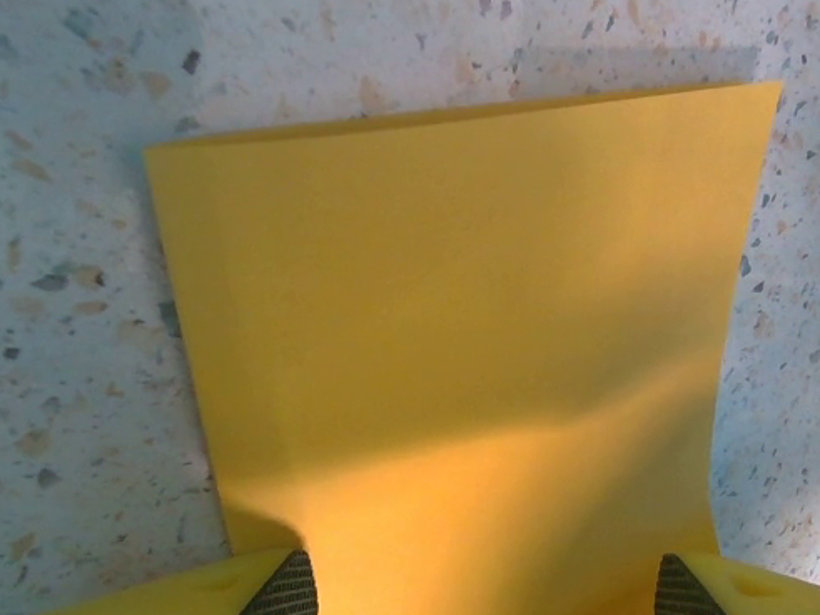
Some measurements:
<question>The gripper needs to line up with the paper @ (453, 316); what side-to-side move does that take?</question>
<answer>left 0.4cm</answer>
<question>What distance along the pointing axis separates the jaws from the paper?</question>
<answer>1.6cm</answer>
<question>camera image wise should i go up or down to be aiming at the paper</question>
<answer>up</answer>
